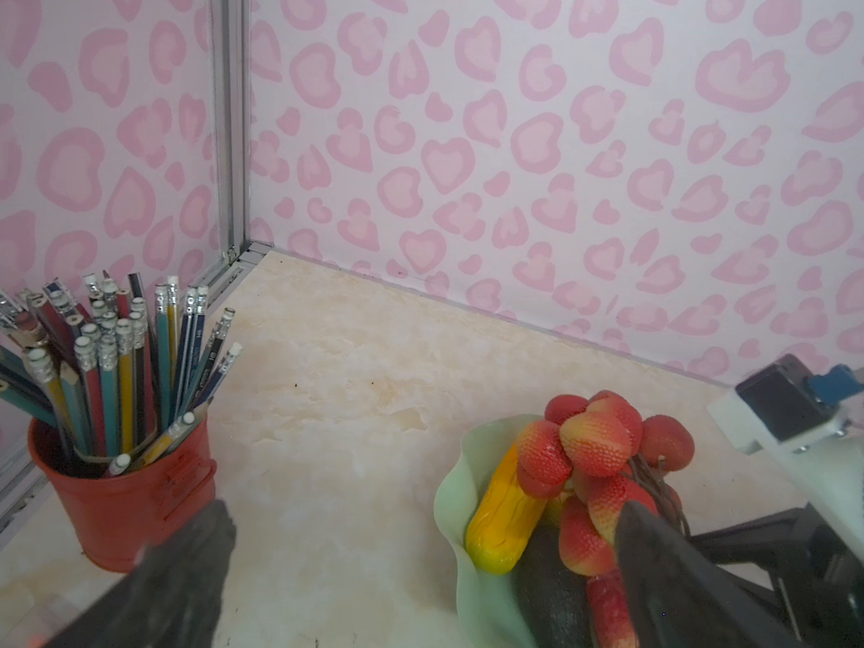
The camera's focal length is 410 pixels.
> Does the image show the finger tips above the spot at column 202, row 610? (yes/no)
Yes.
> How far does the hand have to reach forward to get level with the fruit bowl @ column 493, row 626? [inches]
4.2in ahead.
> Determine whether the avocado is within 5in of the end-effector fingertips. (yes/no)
no
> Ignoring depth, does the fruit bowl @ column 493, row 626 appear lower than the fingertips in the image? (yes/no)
Yes.
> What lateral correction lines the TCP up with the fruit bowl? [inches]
Estimate: 2.2in right.
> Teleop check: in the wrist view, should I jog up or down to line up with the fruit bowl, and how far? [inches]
A correction of 10.2in down.
